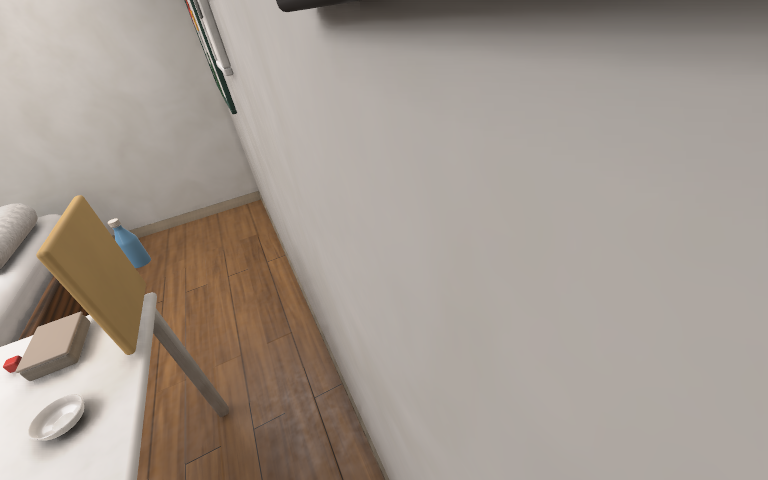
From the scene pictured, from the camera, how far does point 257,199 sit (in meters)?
3.33

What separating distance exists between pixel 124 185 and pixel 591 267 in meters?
3.51

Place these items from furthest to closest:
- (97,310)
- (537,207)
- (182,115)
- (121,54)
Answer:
(182,115) → (121,54) → (97,310) → (537,207)

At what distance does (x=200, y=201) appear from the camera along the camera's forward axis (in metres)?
3.12

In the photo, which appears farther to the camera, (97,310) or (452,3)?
(97,310)

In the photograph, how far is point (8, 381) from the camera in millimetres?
942

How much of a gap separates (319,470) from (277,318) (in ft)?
2.94

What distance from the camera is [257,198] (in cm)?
332.9

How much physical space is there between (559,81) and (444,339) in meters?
0.17

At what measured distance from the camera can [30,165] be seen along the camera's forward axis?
2.48m

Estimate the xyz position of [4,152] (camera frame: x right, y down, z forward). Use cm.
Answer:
(-266.8, -61.5, 238.4)

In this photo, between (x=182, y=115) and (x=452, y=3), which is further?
(x=182, y=115)

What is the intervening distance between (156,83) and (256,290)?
1.79 m

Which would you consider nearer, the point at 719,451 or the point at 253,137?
the point at 719,451

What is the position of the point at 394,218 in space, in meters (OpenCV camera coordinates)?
(0.007, -0.014, 0.225)

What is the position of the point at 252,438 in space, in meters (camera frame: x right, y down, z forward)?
(-0.562, 0.849, 1.450)

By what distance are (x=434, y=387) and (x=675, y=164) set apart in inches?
9.98

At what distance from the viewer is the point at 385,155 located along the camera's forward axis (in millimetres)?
201

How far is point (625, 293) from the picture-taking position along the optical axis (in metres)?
0.09

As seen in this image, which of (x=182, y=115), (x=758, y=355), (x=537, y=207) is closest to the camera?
(x=758, y=355)

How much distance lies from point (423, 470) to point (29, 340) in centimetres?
131.1

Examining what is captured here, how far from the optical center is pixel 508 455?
0.20 m

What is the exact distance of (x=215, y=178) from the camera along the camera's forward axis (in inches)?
121.33
